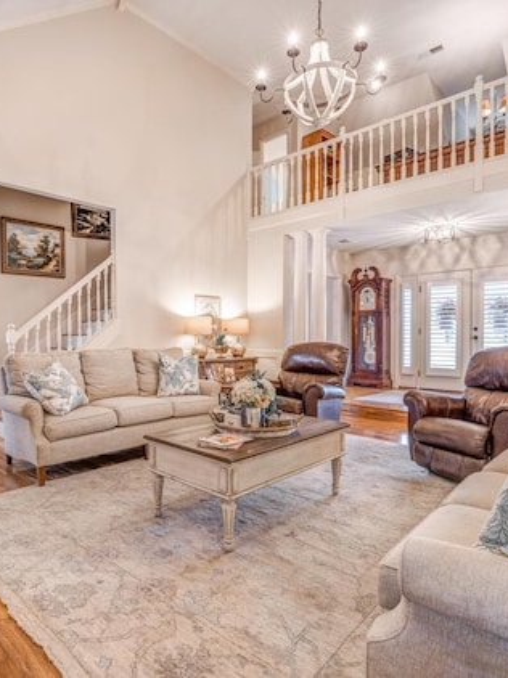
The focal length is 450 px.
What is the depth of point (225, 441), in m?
2.52
